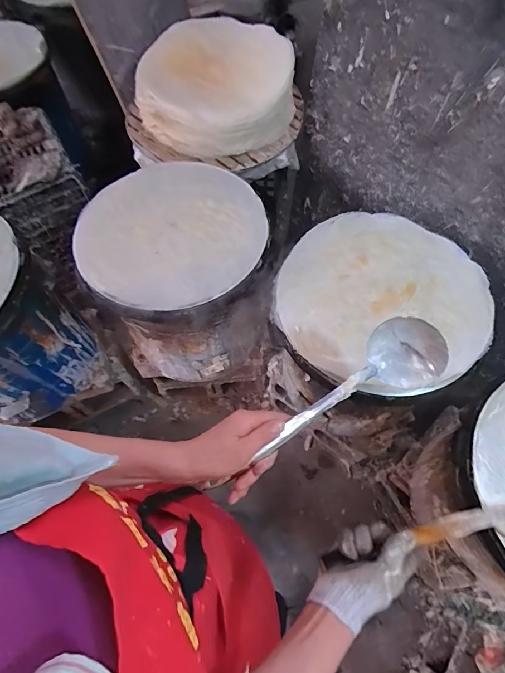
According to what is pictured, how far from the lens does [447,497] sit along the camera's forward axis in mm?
754

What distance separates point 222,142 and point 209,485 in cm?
84.1

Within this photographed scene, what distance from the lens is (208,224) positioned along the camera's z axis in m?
0.788

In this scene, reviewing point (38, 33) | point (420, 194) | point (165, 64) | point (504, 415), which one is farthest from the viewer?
point (38, 33)

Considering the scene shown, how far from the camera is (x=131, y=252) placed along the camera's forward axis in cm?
74.8

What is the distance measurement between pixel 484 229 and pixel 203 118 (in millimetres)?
672

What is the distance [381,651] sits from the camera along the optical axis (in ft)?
4.272

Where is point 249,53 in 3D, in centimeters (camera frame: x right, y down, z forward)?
(-0.8, -75.2, 102.7)

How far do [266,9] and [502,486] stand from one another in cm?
256.9

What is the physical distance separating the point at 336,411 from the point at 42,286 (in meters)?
0.707

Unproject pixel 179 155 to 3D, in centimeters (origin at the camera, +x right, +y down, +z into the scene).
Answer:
(-19.7, -48.7, 103.6)

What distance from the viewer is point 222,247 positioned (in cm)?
76.9

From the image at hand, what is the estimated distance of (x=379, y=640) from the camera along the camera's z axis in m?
1.322

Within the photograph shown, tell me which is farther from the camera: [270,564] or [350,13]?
[270,564]

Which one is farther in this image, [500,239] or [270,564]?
[270,564]

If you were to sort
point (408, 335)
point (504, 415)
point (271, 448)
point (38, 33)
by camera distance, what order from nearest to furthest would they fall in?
point (271, 448) → point (408, 335) → point (504, 415) → point (38, 33)

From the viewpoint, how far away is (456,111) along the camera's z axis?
0.735m

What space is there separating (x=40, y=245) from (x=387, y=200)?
1.022 m

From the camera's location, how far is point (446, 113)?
74.8cm

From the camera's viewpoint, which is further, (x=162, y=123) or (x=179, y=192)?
(x=162, y=123)

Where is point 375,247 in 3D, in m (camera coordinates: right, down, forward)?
(0.251, -0.181, 0.784)

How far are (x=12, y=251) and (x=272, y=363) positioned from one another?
2.263 feet

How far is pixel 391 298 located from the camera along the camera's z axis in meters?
0.718
